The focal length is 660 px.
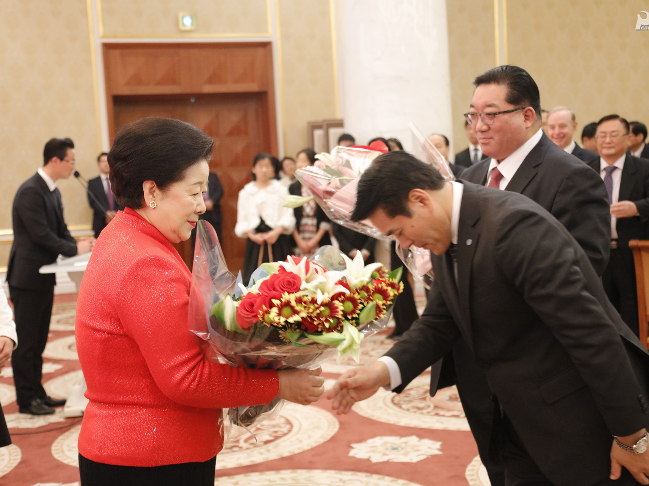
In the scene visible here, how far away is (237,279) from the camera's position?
62.2 inches

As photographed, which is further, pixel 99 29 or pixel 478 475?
pixel 99 29

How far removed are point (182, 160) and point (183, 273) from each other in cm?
26

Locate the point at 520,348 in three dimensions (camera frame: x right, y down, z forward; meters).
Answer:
(0.48, 0.26, 1.61)

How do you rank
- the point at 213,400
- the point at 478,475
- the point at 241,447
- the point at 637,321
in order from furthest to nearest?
1. the point at 637,321
2. the point at 241,447
3. the point at 478,475
4. the point at 213,400

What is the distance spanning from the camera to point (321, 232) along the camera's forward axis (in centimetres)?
642

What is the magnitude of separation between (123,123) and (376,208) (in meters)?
8.29

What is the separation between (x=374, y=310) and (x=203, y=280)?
0.38 metres

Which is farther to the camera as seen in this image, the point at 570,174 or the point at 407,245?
the point at 570,174

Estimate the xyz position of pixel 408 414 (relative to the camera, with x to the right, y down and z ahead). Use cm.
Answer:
(49, 100, 382)

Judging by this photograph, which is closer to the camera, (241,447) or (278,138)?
(241,447)

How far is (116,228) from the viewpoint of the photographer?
1.52 meters

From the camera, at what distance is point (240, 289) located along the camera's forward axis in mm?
1538

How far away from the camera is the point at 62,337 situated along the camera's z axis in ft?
20.9

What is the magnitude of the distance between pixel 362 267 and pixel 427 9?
17.9 feet

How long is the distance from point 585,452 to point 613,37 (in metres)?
9.59

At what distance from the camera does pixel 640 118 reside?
975cm

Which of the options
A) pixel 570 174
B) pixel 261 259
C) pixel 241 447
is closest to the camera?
pixel 570 174

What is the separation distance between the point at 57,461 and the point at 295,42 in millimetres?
7149

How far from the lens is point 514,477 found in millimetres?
1818

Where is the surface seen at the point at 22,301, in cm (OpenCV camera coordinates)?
(-190, 37, 415)

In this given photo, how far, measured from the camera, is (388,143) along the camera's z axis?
5243 millimetres

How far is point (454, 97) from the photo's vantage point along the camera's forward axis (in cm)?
951
